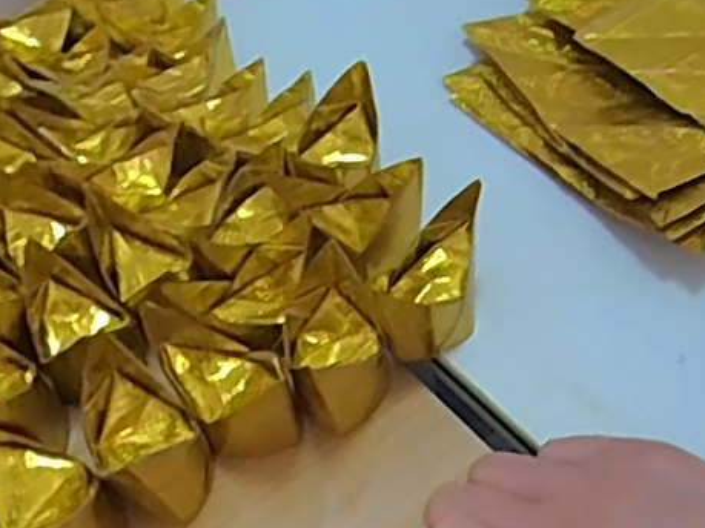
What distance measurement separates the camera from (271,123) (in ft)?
1.309

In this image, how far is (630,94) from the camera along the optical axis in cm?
39.7

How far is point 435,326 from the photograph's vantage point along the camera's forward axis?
32.5cm

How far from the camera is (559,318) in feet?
1.119

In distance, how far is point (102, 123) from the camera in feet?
1.385

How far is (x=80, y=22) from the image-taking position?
466 mm

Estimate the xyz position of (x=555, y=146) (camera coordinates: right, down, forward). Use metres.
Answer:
(0.087, -0.049, 0.385)

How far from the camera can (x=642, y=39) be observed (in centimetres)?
40.4

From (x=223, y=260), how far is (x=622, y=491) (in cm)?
17.1

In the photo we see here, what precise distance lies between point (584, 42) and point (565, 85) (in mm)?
24

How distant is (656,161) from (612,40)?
83 millimetres

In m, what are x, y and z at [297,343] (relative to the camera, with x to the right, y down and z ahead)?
(-0.018, 0.029, 0.328)

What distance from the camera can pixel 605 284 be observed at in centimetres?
34.6

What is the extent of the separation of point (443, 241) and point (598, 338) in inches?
2.71

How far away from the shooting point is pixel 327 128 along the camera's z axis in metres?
0.384

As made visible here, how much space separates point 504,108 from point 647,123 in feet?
0.221

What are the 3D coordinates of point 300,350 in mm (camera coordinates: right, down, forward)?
(-17, 32, 330)

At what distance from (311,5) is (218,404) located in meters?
0.337
